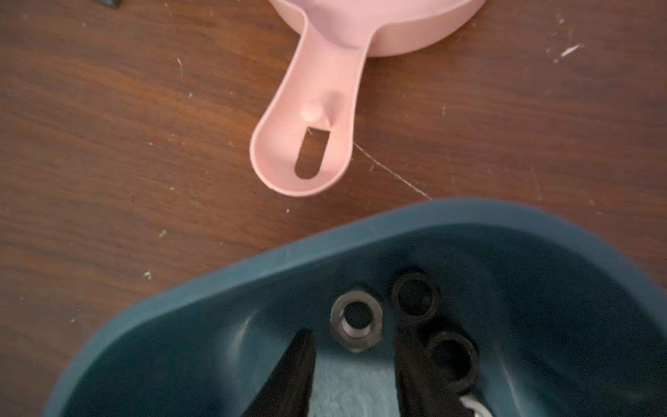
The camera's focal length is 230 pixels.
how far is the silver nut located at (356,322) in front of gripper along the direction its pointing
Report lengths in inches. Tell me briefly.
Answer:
Approximately 0.7 inches.
